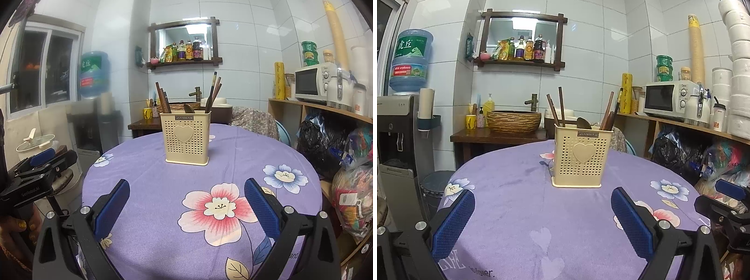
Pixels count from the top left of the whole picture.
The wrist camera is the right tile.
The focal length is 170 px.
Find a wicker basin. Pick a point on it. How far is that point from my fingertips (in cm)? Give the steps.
Where the fingertips would meet: pixel (542, 185), depth ≈ 13.1 cm
Wicker basin: pixel (513, 120), depth ≈ 101.1 cm
Forward = object depth - fingertip depth = 101.1 - 13.1 = 88.0 cm
Right of the fingertips ≈ -17.6 cm
Down from the fingertips ≈ -16.0 cm
Distance = sqrt(forward^2 + right^2 + down^2) = sqrt(88.0^2 + (-17.6)^2 + (-16.0)^2) = 91.2 cm
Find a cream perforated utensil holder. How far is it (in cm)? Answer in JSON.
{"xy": [581, 156], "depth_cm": 40.5}
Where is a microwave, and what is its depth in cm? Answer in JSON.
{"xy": [669, 100], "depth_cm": 88.1}
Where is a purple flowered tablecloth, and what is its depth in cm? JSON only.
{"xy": [520, 205], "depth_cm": 33.3}
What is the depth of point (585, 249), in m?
0.218
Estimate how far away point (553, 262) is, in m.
0.192
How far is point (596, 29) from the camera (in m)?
1.346
